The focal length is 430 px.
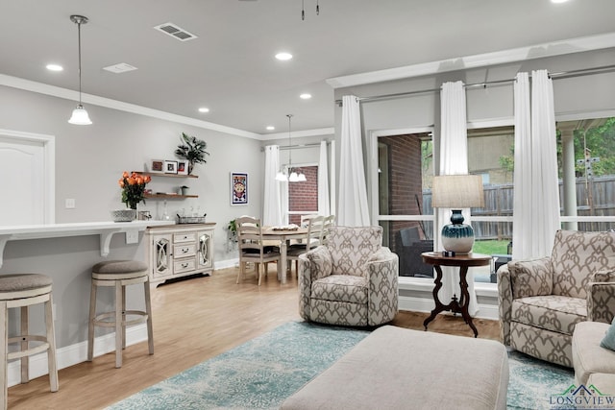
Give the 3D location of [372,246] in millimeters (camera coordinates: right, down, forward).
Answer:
(651, 415, 4332)

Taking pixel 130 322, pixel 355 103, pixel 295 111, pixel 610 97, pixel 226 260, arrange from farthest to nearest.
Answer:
1. pixel 226 260
2. pixel 295 111
3. pixel 355 103
4. pixel 610 97
5. pixel 130 322

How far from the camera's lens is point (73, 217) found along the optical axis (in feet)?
17.7

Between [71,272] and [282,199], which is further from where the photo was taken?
[282,199]

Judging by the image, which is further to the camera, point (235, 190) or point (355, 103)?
point (235, 190)

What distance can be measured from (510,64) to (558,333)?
263 cm

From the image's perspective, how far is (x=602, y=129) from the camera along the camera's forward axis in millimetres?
4023

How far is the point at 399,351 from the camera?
78.0 inches

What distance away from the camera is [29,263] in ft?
9.48

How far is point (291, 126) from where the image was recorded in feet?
25.8

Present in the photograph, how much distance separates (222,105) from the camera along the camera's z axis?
623 cm

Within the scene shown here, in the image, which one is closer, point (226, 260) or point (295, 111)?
point (295, 111)

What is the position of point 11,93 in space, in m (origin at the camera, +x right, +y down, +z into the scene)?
(-3.30, -1.24, 4.80)

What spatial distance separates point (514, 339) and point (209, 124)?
594 centimetres

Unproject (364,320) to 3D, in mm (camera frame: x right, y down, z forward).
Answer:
(504, 1016, 3803)

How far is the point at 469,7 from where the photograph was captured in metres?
3.20

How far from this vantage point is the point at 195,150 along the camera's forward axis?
716 centimetres

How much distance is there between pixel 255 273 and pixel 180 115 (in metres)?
2.83

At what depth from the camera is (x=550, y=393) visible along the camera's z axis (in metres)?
2.52

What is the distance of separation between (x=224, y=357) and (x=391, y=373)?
1.79 meters

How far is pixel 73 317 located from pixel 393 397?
259cm

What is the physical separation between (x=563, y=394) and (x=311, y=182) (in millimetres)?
6380

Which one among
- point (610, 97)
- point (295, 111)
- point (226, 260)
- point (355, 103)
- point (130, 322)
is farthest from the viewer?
point (226, 260)
